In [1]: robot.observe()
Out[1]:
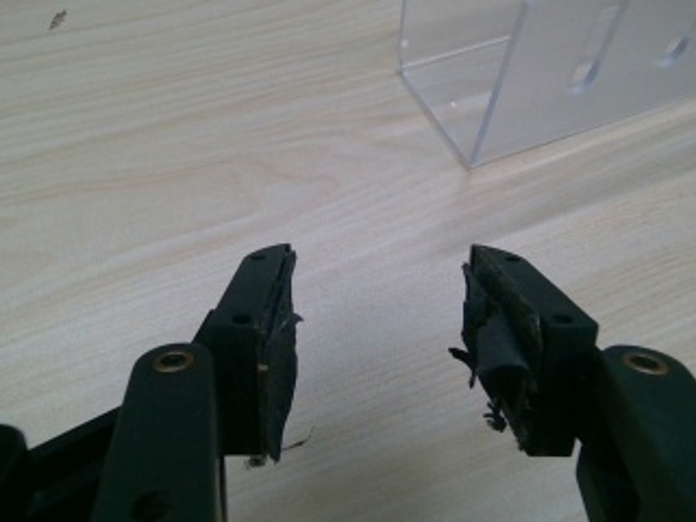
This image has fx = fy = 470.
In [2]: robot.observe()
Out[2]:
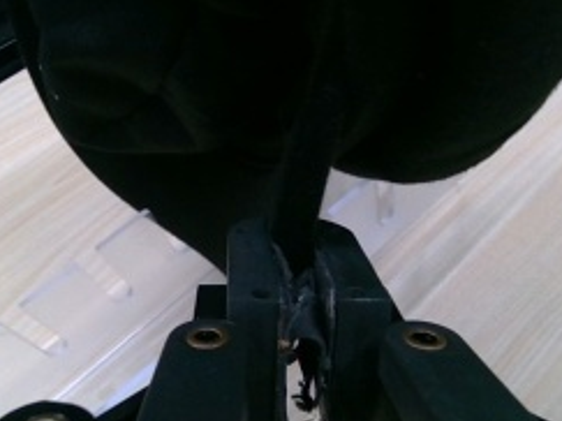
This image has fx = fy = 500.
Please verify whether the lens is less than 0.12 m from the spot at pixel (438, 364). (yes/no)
yes
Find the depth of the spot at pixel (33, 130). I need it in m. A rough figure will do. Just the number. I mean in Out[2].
0.39
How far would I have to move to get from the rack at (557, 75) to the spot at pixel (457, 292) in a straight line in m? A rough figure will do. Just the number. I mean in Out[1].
0.08
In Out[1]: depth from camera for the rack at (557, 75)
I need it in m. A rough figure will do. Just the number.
0.16
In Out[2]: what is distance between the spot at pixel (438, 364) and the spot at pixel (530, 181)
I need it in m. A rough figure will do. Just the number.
0.26
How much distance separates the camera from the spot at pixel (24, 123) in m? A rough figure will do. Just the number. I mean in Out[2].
0.40
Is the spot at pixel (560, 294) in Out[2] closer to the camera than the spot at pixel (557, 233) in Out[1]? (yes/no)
no
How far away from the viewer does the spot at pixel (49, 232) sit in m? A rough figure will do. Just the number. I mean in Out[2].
0.32
